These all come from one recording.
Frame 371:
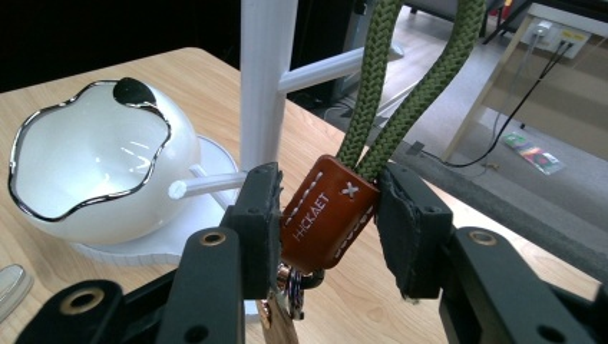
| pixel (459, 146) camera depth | 1596 mm. |
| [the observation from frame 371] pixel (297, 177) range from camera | 357 mm. |
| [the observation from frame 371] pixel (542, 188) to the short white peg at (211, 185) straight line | 1767 mm. |
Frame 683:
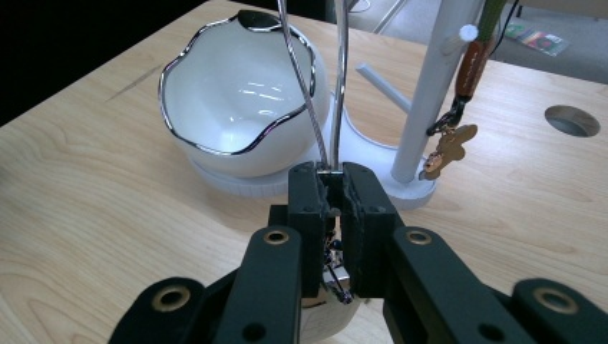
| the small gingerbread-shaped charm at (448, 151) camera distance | 231 mm. |
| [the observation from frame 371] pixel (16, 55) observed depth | 667 mm. |
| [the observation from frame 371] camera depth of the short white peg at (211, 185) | 126 mm. |
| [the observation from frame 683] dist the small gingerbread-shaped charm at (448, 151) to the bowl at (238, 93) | 188 mm. |
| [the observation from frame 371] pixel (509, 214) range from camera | 1304 mm. |
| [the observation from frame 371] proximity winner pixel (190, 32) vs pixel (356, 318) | Pixel (356, 318). |
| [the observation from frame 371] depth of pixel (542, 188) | 1452 mm. |
